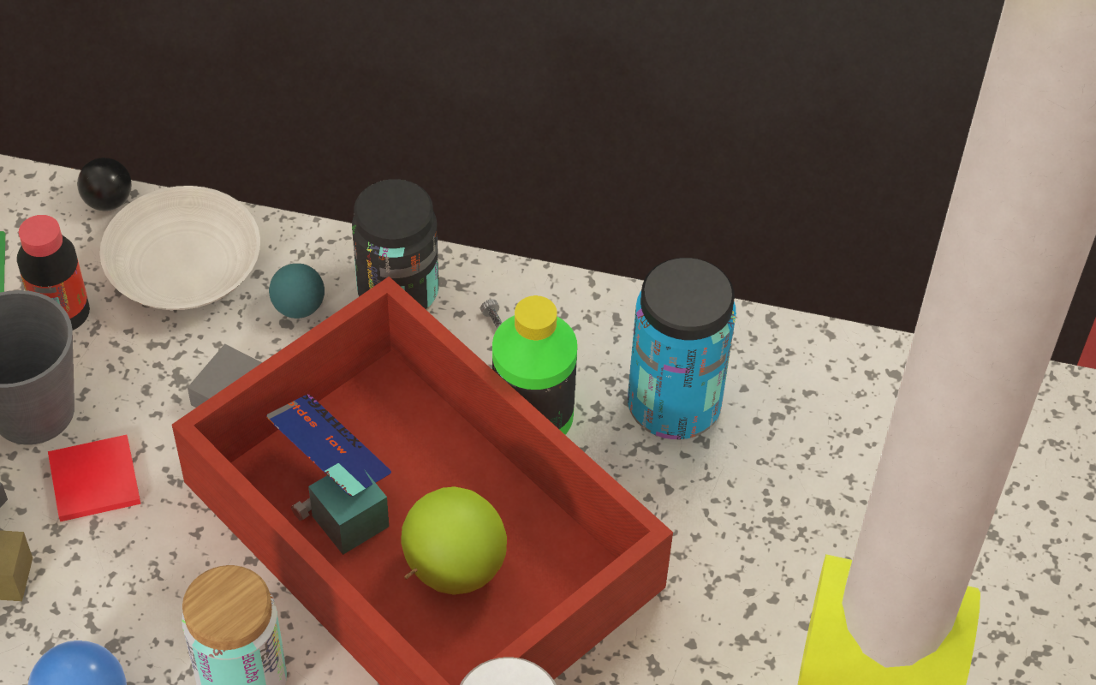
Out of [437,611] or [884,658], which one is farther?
[437,611]

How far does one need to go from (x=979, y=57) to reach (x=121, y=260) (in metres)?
0.712

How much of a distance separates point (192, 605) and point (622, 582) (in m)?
0.288

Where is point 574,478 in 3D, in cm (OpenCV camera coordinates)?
(1.8, 9.6, 144.5)

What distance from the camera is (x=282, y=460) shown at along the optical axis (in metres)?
1.512

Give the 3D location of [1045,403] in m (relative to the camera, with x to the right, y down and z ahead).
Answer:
(0.380, 0.047, 1.562)

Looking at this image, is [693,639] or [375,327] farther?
[375,327]

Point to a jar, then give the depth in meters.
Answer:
[681, 348], 1.437 meters

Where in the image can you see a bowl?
[180,247]

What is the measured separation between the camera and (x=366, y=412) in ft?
5.049

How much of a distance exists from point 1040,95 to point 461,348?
728 mm

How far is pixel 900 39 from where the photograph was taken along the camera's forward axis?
1682 millimetres

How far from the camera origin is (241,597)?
1.321 meters

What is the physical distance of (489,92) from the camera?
72.66 inches

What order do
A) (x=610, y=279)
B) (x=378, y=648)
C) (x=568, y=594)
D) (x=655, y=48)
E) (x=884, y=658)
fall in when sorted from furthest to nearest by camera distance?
(x=655, y=48)
(x=610, y=279)
(x=568, y=594)
(x=378, y=648)
(x=884, y=658)

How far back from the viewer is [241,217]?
5.337 feet

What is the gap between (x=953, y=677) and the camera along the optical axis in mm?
1170

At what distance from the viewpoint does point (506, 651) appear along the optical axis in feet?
4.396

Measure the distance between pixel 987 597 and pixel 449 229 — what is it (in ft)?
2.458
